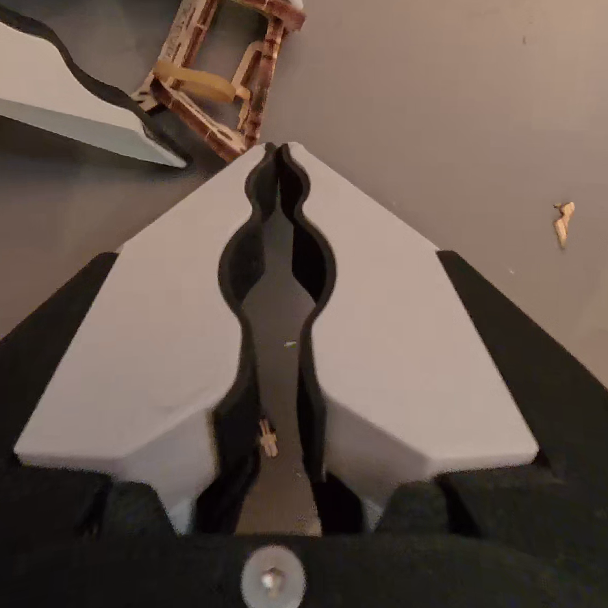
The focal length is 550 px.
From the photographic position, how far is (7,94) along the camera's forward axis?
11.1 centimetres

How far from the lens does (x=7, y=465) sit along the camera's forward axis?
0.216 feet

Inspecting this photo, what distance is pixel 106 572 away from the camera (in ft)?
0.179

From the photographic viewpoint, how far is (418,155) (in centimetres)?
15.2

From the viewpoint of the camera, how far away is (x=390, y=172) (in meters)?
0.154

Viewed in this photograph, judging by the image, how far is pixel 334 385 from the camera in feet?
0.249
